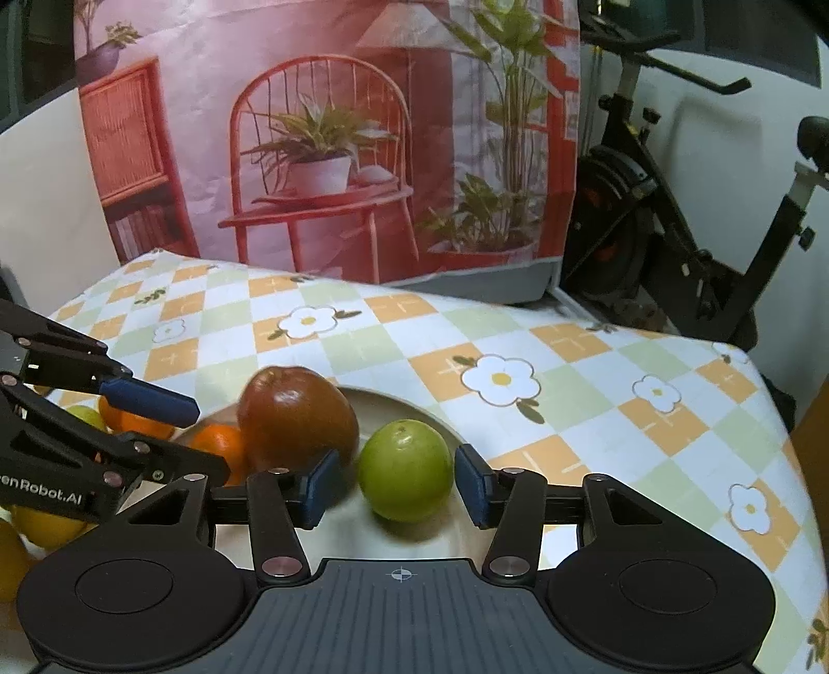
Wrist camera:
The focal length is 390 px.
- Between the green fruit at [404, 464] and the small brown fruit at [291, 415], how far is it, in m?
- About 0.056 m.
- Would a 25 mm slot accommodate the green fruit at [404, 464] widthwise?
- no
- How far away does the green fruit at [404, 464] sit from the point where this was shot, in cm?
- About 15.6 cm.
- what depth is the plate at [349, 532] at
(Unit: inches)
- Somewhere near 6.9 in.
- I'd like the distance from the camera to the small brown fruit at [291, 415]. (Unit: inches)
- Its depth is about 6.7 in.
